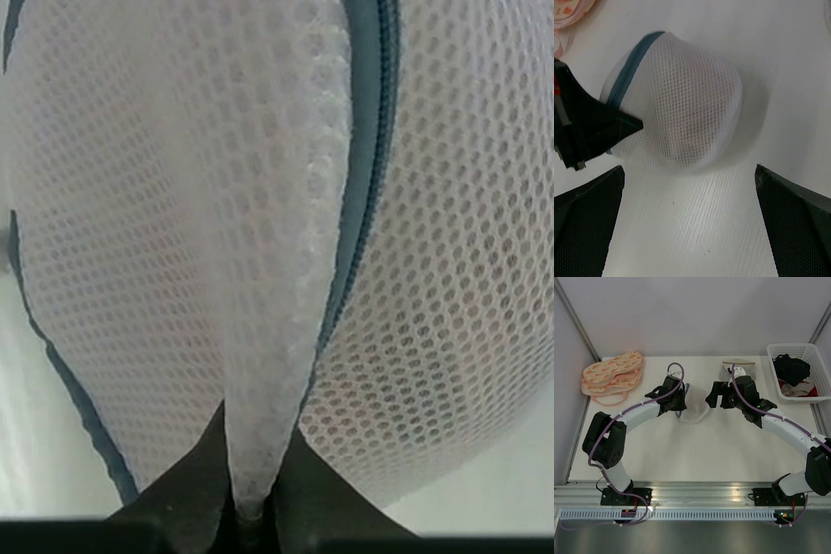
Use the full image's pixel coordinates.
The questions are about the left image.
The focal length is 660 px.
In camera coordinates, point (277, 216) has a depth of 3.7 in.
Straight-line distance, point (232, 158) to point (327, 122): 0.6 in.
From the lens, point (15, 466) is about 8.1 in away.
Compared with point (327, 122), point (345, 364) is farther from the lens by 2.2 in.
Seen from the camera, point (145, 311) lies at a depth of 5.8 in.
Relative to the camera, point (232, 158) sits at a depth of 3.8 in.
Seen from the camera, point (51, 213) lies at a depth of 6.4 in.
